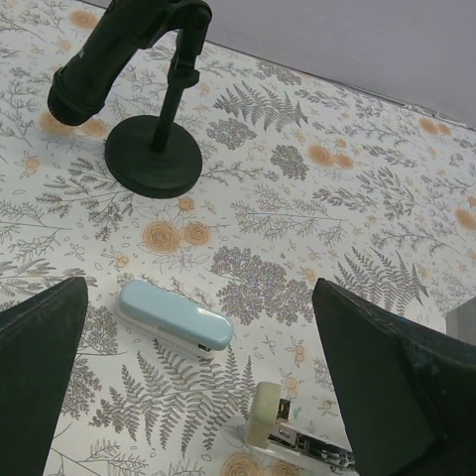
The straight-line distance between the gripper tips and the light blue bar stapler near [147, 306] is 19 centimetres.
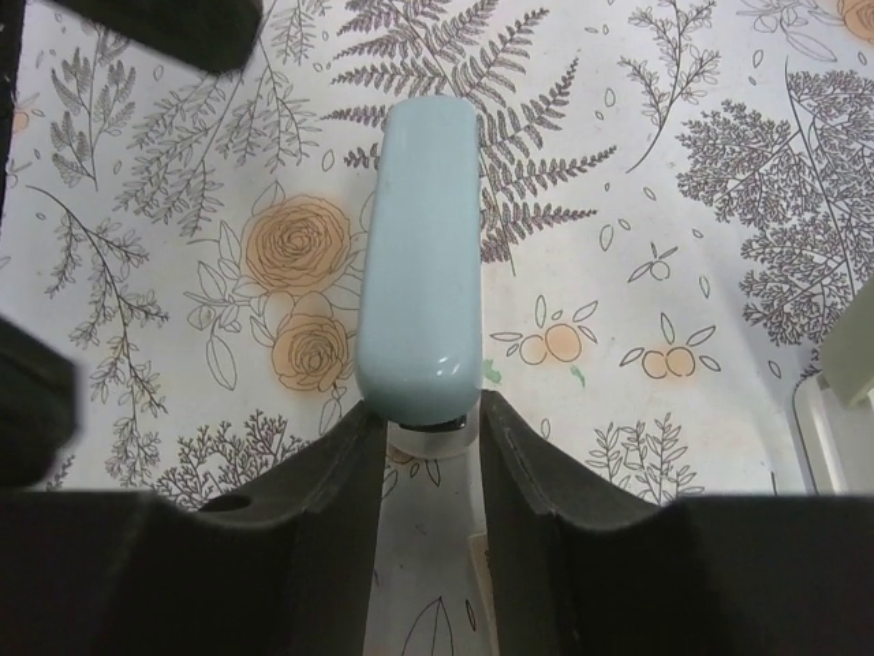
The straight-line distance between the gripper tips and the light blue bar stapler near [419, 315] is 4 centimetres.
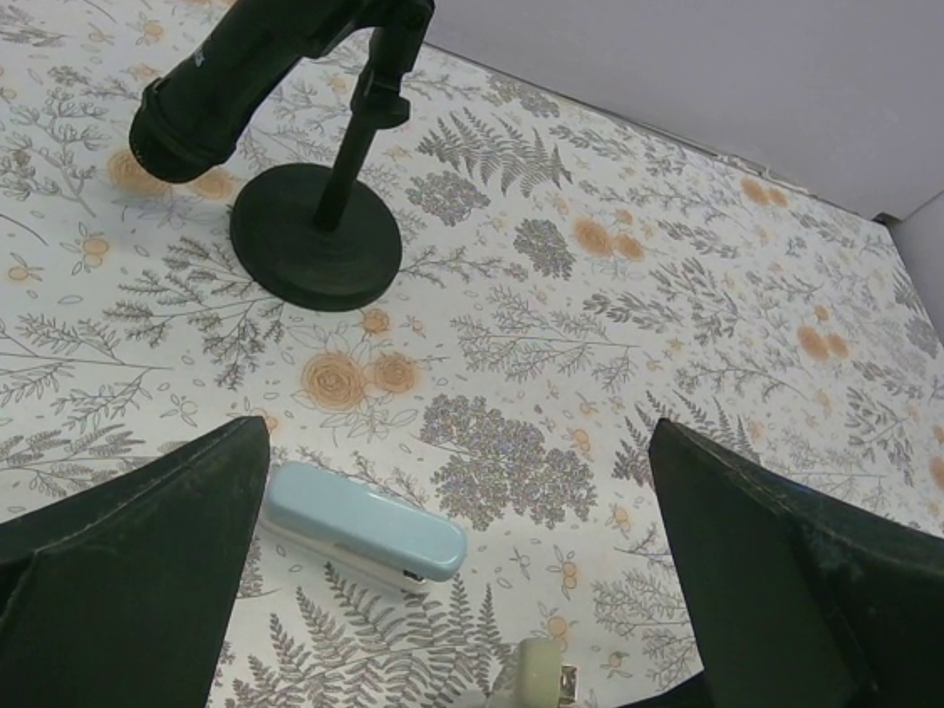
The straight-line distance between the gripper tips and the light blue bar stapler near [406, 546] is 19 centimetres.
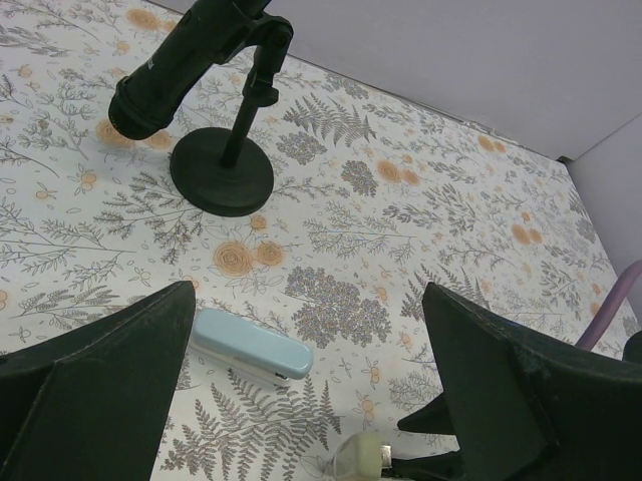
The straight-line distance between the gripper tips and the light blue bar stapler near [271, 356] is 19 centimetres.
